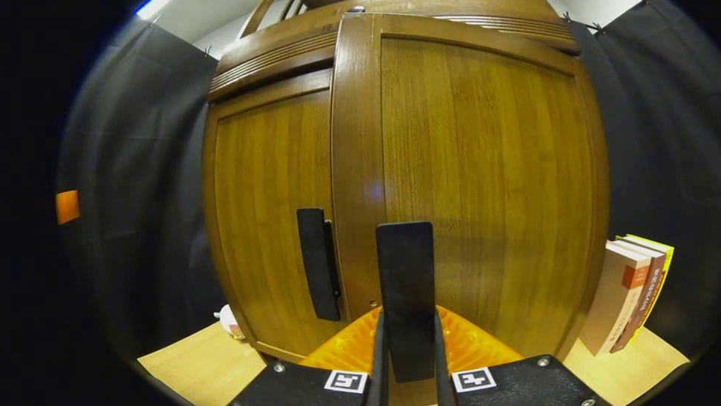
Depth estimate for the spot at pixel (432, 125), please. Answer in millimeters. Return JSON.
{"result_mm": 164}
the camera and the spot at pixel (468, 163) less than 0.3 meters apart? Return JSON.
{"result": true}
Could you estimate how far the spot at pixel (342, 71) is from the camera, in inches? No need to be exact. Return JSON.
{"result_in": 6}
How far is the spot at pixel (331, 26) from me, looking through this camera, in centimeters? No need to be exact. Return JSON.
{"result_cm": 25}
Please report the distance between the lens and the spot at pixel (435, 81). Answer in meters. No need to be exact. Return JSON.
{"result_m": 0.16}
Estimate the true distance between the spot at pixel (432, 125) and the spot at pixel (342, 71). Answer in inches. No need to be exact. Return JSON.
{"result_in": 3}
